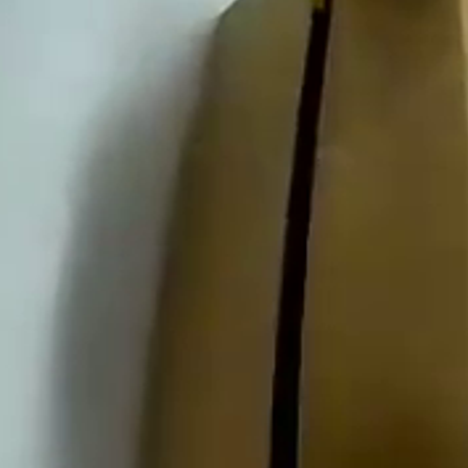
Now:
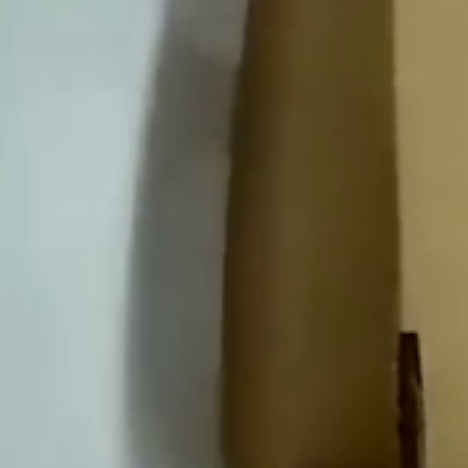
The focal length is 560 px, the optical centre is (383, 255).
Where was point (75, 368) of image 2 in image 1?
out of view
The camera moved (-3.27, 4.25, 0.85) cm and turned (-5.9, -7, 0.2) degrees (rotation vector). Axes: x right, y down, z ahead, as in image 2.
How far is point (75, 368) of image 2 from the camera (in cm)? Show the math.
In image 1: out of view, so can't triangulate
Depth ≈ 14.3 cm
